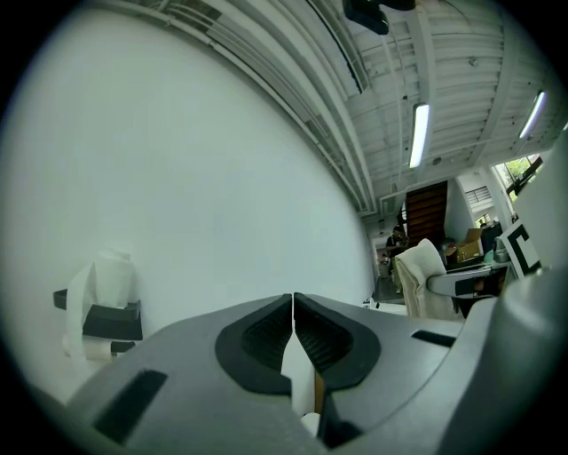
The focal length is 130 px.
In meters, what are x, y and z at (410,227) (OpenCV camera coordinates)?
(3.641, 0.017, 3.125)

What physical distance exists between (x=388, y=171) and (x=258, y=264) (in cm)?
302.9

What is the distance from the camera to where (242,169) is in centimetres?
53.0

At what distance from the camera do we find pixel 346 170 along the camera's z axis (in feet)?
6.358

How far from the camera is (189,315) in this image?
0.855 feet

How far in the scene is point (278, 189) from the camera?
70.7 cm

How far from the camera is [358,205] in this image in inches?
119.52

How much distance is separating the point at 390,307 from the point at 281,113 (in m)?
2.778

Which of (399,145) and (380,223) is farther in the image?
(380,223)

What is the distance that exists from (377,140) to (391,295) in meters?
3.317

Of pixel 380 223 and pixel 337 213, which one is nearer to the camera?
pixel 337 213

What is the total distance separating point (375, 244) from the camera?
4.249m

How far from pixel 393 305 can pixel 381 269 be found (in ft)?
10.888

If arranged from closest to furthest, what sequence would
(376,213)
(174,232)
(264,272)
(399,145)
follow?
(174,232)
(264,272)
(399,145)
(376,213)

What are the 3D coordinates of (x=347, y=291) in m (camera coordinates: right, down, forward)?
(0.630, 0.666, 1.253)

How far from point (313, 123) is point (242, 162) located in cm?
117.7

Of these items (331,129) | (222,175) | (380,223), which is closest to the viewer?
(222,175)

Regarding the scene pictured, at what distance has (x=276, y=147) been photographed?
2.637 feet

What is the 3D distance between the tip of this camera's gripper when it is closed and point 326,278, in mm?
912

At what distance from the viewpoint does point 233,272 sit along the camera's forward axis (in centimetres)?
39.9

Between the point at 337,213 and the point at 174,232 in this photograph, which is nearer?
the point at 174,232

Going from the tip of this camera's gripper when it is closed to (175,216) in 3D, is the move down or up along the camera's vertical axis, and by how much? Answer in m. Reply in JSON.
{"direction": "up", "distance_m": 0.083}

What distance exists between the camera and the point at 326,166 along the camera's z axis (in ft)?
5.593

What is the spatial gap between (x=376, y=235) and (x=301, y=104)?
4.912m

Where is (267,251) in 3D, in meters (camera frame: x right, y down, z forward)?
(-0.080, 0.101, 0.540)

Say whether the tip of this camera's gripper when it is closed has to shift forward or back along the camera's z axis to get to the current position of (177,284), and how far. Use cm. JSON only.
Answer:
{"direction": "forward", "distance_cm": 15.2}

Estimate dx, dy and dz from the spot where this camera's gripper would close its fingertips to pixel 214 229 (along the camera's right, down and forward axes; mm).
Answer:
(-231, -46, 271)
